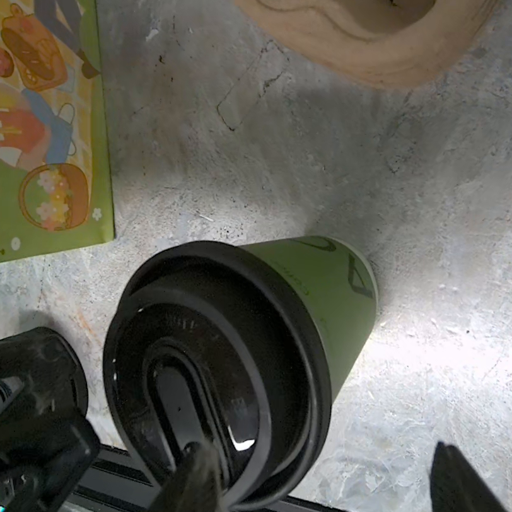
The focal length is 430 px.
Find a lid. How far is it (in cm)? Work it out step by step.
Location: (201, 357)
Endpoints: (137, 288), (272, 474)
Span in pixels = sqrt((272 - 137)^2 + (474 - 288)^2) = 230 px
True span ≈ 7.0 cm
Distance from the camera = focal length * true span / span in pixels = 430 * 7.0 / 230 = 13.1 cm
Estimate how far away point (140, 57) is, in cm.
28.5
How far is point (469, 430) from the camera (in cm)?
22.5
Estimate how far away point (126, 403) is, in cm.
15.0
